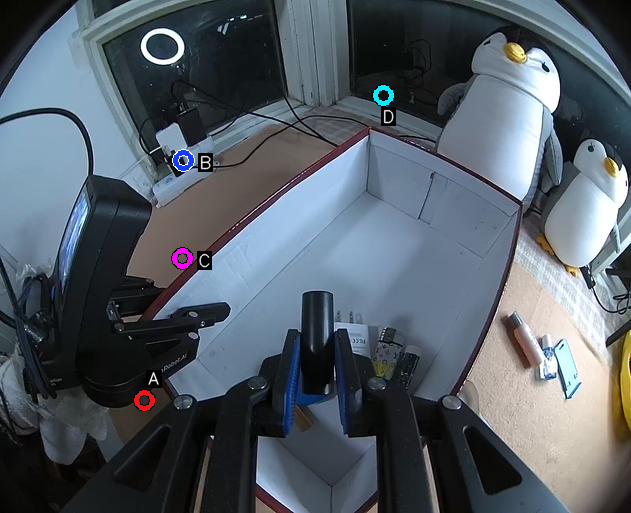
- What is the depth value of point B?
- About 13.5 inches
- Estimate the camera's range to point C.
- About 11.5 inches
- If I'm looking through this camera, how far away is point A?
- About 7.8 inches
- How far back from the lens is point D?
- About 17.1 inches
